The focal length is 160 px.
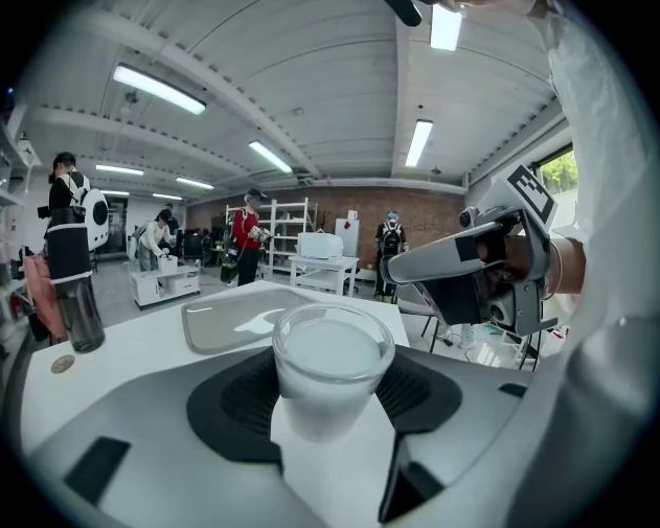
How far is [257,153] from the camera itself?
3.051 meters

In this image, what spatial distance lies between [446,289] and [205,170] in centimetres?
586.0

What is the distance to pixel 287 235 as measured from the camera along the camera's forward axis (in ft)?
14.671

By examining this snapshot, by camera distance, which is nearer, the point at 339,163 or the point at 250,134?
the point at 250,134

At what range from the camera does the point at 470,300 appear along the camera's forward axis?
5.30 inches

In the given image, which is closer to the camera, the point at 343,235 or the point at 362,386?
the point at 362,386

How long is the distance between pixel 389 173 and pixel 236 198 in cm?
498.9

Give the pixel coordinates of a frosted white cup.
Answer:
(332, 357)

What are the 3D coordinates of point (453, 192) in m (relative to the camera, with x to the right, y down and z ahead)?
(2.991, -1.735, 3.103)

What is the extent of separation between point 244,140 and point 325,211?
8.604 feet

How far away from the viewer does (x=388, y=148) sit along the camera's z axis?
263.7 centimetres

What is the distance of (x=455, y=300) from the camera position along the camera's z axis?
0.141m

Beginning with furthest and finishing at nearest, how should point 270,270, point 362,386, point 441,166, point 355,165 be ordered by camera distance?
point 270,270, point 355,165, point 441,166, point 362,386

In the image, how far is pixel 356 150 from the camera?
2840mm

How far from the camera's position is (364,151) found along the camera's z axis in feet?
9.310

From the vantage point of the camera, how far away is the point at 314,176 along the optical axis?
12.785 feet

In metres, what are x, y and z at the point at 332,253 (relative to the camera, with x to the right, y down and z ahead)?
(0.022, -0.109, 1.643)

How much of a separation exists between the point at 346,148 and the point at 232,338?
3643 mm
